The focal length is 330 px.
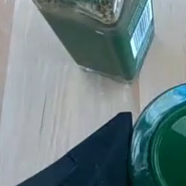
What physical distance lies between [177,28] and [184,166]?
0.152 meters

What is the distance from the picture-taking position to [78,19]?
5.74 inches

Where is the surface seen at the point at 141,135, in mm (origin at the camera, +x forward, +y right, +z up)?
(91, 14, -12)

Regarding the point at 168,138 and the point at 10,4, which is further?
the point at 10,4

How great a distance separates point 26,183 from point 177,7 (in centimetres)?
18.7

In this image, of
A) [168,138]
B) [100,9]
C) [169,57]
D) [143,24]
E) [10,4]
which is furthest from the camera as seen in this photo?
[10,4]

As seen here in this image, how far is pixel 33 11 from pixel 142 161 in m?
0.183

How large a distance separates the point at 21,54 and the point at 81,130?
6.9 cm

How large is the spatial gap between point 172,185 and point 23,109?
0.504 feet

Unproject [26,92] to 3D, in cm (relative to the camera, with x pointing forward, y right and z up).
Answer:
(22.7, -4.1, 0.1)

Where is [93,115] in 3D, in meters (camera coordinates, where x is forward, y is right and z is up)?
(0.213, 0.001, -0.014)

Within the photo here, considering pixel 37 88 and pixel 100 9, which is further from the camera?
pixel 37 88

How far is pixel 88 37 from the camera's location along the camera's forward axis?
163 mm

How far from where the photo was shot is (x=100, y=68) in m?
0.203

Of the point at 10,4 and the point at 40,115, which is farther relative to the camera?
the point at 10,4

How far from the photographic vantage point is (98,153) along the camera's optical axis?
0.077 meters

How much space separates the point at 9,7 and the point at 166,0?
11.3 centimetres

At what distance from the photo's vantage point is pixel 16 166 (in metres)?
0.214

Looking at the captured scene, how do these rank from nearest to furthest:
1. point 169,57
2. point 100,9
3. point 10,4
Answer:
point 100,9
point 169,57
point 10,4

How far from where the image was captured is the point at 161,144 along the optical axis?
3.42 inches

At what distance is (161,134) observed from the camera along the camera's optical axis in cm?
8.8

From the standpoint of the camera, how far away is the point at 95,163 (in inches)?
2.83

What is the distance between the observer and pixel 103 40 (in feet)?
0.521
